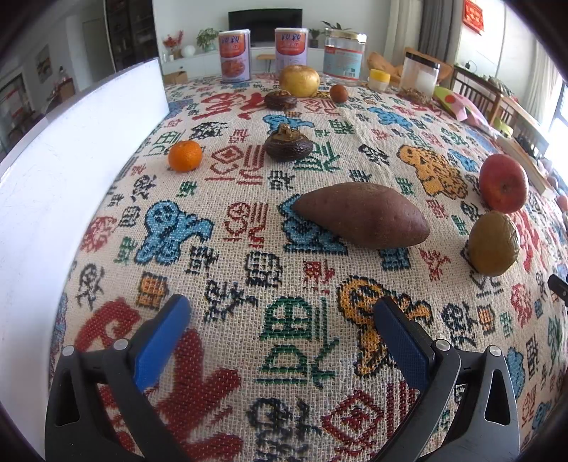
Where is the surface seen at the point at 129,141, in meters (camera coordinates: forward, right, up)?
(0.193, -0.176, 0.109)

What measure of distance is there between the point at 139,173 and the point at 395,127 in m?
0.322

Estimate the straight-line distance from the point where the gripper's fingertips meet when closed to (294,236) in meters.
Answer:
0.036

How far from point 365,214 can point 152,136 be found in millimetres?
273

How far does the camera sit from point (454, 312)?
10.3 cm

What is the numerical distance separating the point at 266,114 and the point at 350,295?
24.0cm

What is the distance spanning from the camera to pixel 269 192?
0.163 meters

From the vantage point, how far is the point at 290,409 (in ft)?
0.262

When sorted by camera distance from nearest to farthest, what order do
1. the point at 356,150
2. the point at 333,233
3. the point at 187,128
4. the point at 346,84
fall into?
the point at 333,233, the point at 356,150, the point at 187,128, the point at 346,84

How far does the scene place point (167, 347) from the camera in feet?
0.251

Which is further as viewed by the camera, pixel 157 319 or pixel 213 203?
pixel 213 203

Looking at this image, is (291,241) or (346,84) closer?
(291,241)

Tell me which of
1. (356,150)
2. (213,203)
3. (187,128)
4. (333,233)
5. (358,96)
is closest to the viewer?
(333,233)

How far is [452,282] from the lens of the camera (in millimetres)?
116

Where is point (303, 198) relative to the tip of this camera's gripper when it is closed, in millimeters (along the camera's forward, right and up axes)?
(6, 14, 58)

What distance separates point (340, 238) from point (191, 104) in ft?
1.054

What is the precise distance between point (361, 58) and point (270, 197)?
0.405 metres

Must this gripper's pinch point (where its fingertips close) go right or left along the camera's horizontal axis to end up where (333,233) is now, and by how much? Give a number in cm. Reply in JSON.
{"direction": "right", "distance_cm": 3.3}

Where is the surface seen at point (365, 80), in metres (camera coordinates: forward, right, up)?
(0.360, 0.181, 0.333)

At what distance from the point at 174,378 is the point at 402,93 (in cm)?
58.7

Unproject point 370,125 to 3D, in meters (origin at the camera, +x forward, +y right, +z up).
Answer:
(0.243, 0.116, 0.142)

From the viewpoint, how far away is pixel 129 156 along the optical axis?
19.8 centimetres

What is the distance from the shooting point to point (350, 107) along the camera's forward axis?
276mm

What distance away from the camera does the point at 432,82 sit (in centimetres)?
30.9

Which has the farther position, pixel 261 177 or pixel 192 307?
pixel 261 177

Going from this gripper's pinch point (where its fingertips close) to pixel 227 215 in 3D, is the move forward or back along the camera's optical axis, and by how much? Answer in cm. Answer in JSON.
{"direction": "forward", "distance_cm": 1.9}

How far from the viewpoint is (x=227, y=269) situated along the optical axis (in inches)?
4.90
